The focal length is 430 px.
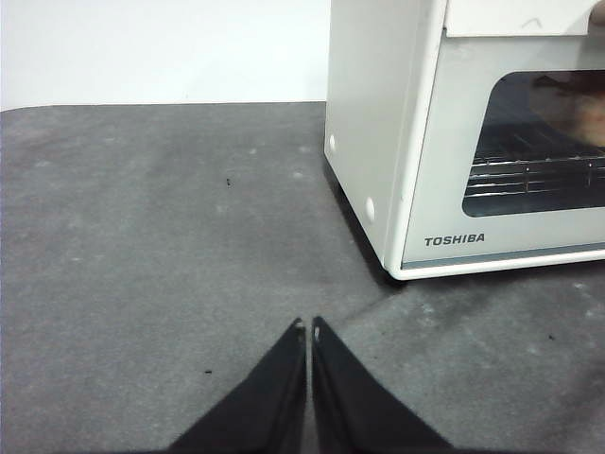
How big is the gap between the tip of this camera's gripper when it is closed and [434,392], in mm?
147

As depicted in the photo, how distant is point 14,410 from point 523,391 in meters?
0.279

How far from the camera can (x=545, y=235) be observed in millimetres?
291

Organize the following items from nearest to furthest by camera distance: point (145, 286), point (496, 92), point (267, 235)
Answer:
point (496, 92), point (145, 286), point (267, 235)

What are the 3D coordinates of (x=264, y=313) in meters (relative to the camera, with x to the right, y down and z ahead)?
(-0.031, 0.058, 0.292)

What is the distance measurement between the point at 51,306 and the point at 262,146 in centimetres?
31.6

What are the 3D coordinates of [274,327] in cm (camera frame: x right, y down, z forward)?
(-2.3, 6.6, 28.3)

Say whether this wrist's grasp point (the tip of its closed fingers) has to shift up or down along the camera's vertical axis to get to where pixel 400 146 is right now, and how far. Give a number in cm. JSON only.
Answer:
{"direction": "up", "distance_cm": 7.3}

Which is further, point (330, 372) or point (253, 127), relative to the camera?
point (253, 127)

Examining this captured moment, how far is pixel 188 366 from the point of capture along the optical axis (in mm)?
254

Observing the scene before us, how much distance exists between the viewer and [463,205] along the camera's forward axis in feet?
0.872

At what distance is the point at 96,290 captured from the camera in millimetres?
307

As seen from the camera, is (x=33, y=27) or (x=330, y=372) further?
(x=33, y=27)

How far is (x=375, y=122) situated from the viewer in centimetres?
28.0

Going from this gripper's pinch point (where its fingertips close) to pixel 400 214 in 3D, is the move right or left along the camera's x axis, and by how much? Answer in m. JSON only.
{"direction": "right", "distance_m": 0.055}

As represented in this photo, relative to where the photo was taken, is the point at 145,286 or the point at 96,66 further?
the point at 96,66

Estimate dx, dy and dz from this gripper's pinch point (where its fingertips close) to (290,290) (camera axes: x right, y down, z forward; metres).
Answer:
(-0.014, 0.019, 0.181)

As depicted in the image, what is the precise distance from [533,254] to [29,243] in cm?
38.8

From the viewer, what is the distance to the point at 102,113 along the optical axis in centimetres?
62.3

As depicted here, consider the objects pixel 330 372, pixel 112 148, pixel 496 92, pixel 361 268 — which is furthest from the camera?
pixel 112 148

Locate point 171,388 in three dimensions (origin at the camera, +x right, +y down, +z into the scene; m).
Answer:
(-0.077, 0.090, 0.241)

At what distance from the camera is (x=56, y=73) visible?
0.625m

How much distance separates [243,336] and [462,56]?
0.667 ft

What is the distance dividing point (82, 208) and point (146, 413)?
9.63 inches

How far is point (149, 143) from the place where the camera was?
538 mm

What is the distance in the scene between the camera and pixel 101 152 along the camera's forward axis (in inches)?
20.05

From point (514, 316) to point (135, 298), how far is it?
0.863ft
